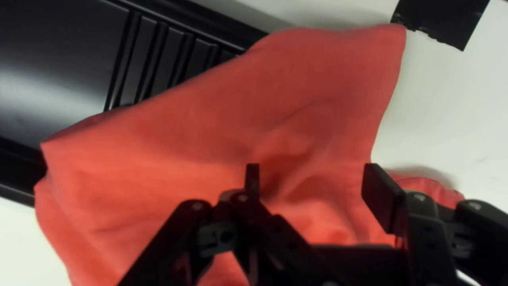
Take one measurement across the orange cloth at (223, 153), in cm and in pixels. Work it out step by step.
Actual size ≈ 20.5 cm
Endpoints: (40, 181), (376, 131)
Size in the image = √((376 − 40)² + (181 − 131)²) = 340 px
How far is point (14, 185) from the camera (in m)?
0.18
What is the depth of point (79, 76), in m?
0.19
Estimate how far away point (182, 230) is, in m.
0.10
